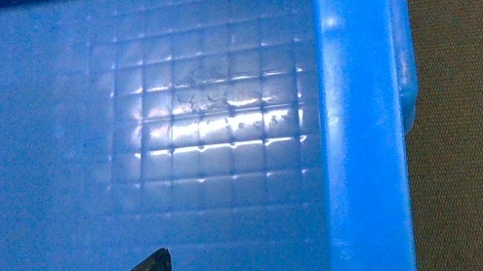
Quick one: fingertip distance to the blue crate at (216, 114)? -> 177 millimetres
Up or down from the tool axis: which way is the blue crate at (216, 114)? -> down
